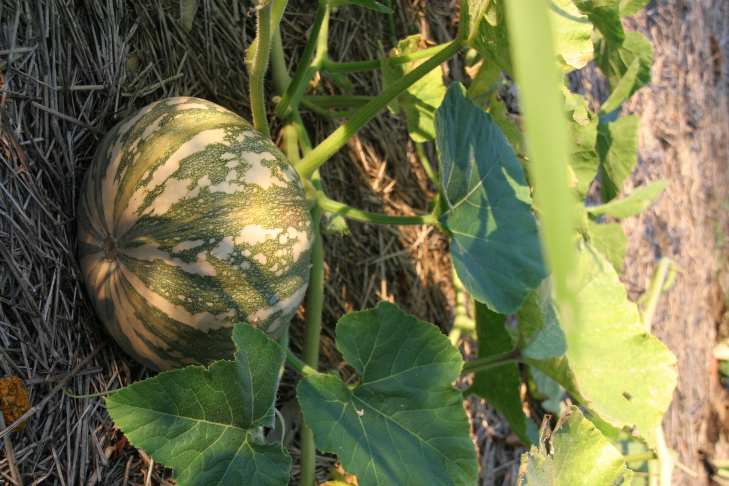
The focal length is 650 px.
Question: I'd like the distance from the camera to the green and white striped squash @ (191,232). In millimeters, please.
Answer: 485 mm.

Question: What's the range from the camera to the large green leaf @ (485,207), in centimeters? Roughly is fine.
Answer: 62 cm.

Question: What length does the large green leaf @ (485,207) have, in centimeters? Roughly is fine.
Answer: 22 cm.

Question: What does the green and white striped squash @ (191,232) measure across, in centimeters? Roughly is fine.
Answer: 20 cm.

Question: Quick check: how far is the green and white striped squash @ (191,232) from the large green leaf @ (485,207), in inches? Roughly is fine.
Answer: 11 in.

